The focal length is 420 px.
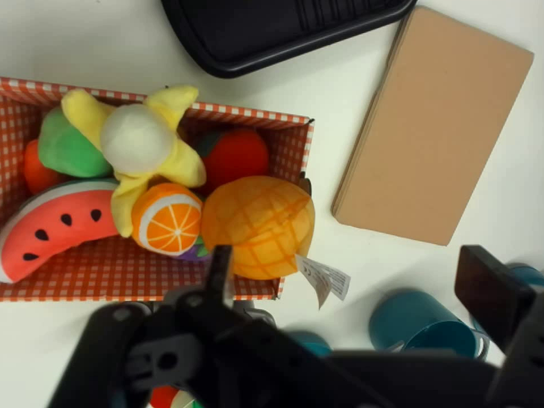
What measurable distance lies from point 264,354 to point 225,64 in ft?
1.147

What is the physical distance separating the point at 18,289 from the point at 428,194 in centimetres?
44.9

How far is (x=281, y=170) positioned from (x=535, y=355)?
32.1 centimetres

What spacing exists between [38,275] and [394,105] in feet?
1.301

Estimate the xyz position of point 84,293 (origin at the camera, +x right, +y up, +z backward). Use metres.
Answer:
(-0.163, -0.078, -0.357)

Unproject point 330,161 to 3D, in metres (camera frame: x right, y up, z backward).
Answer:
(0.068, 0.050, -0.483)

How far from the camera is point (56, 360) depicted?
480 millimetres

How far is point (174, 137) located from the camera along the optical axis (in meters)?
0.314

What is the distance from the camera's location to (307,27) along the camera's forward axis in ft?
1.380

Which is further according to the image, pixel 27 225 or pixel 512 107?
pixel 512 107

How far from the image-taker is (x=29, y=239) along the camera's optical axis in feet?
1.044

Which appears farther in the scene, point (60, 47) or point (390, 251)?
point (390, 251)

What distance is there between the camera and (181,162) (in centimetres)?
31.5

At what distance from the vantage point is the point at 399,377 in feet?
0.295

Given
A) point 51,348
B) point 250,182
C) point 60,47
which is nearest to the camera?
point 250,182

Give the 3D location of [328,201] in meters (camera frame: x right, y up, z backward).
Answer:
(0.068, 0.003, -0.502)

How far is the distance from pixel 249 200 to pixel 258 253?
0.038m

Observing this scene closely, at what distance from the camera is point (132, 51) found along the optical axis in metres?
0.391

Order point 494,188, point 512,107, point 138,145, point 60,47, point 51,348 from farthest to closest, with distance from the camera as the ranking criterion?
point 494,188
point 512,107
point 51,348
point 60,47
point 138,145

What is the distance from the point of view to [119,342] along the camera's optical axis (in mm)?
96

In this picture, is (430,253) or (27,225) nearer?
(27,225)

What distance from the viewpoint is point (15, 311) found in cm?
44.6

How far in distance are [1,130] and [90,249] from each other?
136 mm
